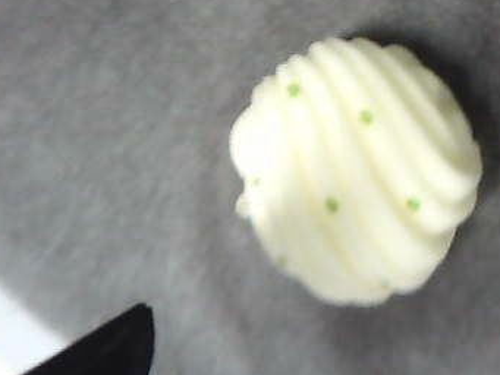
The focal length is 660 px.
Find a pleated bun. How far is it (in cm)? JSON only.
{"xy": [357, 170], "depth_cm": 13.2}
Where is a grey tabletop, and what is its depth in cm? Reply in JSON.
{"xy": [43, 37], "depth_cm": 16.8}
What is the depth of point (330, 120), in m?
0.134
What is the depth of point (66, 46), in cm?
16.7
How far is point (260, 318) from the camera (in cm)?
16.9
